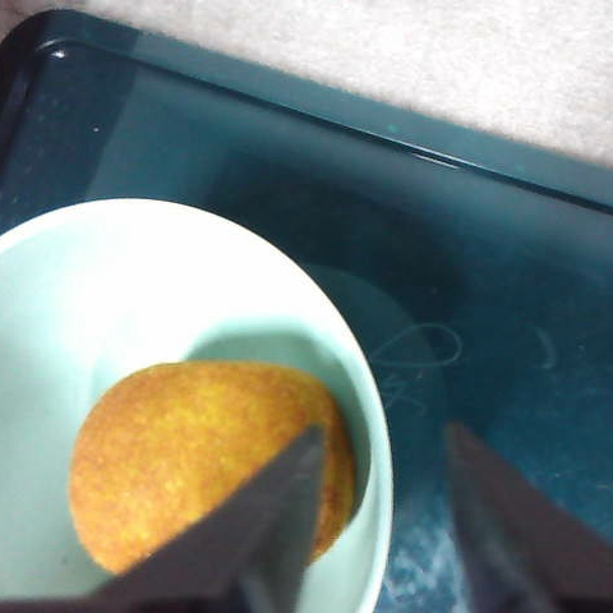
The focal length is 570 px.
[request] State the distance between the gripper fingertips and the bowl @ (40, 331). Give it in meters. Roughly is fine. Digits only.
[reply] 0.10
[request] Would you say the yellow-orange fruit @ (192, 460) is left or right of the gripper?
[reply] left
